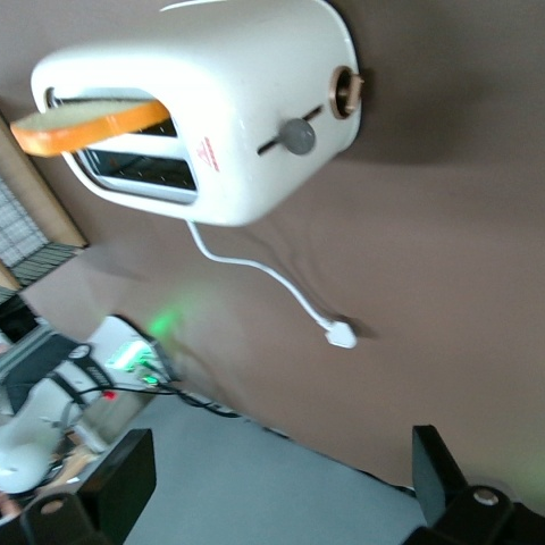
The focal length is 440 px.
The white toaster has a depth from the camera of 267 mm.
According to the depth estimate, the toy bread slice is 266 mm from the camera.
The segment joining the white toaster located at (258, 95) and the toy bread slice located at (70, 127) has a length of 117 mm.
